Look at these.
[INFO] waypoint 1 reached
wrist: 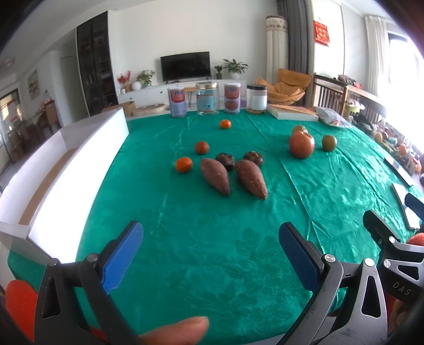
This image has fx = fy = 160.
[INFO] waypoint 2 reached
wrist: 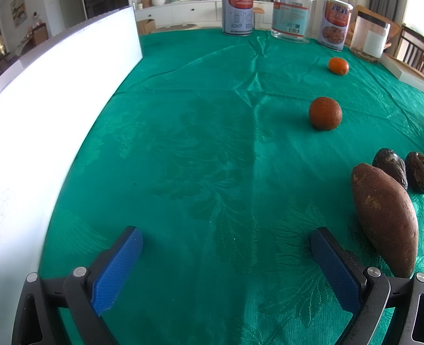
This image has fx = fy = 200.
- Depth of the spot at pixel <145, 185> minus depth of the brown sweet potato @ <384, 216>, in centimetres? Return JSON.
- {"value_cm": 5.7}
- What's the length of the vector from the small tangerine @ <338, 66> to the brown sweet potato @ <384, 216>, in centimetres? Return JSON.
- {"value_cm": 24.9}
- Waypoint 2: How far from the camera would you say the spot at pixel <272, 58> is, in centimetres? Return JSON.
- {"value_cm": 25.5}
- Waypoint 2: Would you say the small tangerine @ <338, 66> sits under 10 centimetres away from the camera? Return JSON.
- {"value": false}
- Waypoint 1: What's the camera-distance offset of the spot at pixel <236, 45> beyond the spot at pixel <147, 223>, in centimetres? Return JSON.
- {"value_cm": 194.0}
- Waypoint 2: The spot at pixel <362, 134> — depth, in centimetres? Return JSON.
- {"value_cm": 15.6}
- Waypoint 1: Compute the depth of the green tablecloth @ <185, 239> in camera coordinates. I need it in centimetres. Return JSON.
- {"value_cm": 21.0}
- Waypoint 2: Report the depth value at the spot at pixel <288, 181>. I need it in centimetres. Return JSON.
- {"value_cm": 13.1}
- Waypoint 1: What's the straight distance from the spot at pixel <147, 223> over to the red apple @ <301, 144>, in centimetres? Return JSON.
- {"value_cm": 34.5}
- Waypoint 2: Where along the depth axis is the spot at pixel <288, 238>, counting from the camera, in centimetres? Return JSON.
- {"value_cm": 10.8}
